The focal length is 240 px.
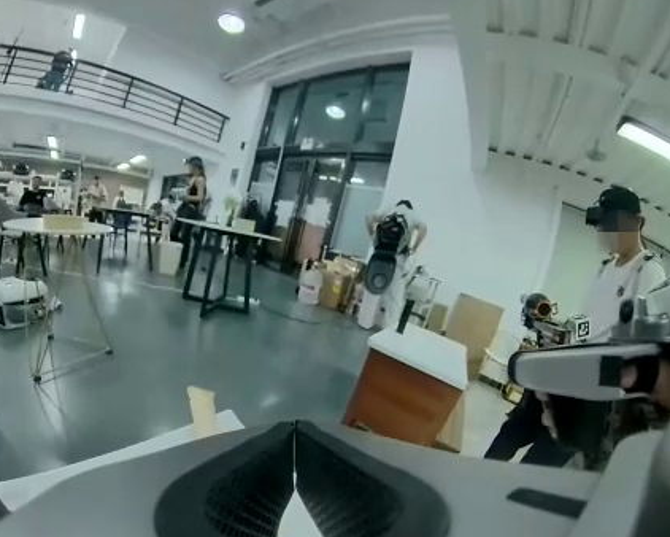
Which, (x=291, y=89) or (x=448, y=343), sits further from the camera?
(x=291, y=89)

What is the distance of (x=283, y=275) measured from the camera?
4775mm

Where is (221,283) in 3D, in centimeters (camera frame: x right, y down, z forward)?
(-146.2, 17.5, 288.3)

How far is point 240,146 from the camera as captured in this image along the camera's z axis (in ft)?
18.024

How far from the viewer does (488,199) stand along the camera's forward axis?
3.035m

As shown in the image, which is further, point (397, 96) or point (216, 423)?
point (397, 96)

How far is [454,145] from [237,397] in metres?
3.973

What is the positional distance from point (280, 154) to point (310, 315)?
4073 millimetres

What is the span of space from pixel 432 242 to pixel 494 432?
2.429 meters

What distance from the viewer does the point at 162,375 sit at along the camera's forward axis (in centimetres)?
93.0

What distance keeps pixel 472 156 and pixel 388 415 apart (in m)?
3.210

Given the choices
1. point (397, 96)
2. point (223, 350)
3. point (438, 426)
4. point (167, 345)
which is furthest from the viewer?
point (397, 96)

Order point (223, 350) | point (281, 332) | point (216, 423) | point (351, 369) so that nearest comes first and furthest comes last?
1. point (216, 423)
2. point (223, 350)
3. point (351, 369)
4. point (281, 332)

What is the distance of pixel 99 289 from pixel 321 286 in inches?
102.12

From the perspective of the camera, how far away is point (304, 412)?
106.9cm

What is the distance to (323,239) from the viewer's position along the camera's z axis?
15.036ft

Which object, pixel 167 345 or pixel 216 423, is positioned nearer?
pixel 216 423

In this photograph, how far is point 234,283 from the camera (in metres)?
3.114

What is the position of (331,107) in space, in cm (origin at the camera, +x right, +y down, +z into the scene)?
(0.8, -346.1, 478.7)

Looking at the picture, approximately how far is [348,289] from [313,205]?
2186 millimetres

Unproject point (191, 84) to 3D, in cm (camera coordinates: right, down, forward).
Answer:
(-322.7, -459.6, 453.1)

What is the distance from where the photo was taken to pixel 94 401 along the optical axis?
58.7 cm

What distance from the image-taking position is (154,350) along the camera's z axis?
3.583 feet
